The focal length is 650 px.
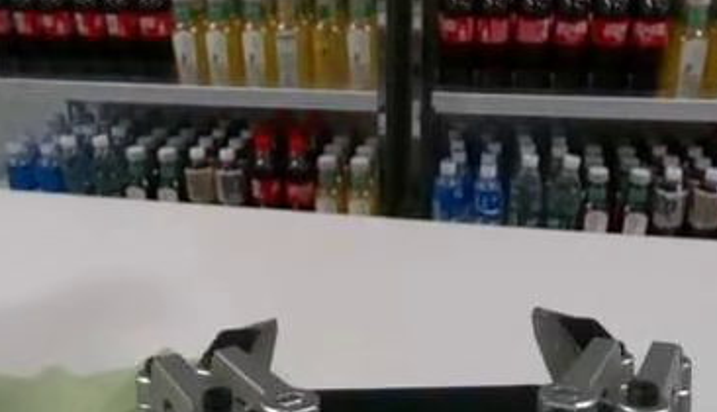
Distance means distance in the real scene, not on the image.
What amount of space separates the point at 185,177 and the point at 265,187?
194 millimetres

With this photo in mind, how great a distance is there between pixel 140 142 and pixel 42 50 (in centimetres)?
27.5

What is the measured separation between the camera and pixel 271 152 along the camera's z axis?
139.1 centimetres

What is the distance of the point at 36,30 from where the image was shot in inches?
54.47

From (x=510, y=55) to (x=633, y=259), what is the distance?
2.597 feet

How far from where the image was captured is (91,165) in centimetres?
147.8

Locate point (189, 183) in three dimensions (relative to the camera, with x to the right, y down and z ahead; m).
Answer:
(-0.366, -0.049, 1.431)

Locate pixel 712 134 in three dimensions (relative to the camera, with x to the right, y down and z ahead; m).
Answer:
(0.765, -0.154, 1.356)

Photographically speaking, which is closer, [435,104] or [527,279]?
[527,279]

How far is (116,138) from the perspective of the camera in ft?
4.868

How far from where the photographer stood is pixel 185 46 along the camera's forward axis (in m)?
1.334

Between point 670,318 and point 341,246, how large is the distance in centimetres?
25.8

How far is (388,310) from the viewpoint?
0.462 metres

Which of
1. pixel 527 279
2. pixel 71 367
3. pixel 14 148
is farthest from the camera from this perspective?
pixel 14 148

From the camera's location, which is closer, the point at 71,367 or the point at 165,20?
the point at 71,367

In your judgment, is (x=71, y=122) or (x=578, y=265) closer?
(x=578, y=265)

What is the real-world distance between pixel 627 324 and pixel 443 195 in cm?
88.3

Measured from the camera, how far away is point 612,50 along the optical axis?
118.3 cm

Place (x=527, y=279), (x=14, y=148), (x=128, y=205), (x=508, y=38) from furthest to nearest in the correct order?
1. (x=14, y=148)
2. (x=508, y=38)
3. (x=128, y=205)
4. (x=527, y=279)

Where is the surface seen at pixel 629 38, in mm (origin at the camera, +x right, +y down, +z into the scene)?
(504, -310, 1169)

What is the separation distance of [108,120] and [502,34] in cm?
96.3

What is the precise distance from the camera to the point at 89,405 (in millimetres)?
382

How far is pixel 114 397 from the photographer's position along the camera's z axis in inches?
15.25
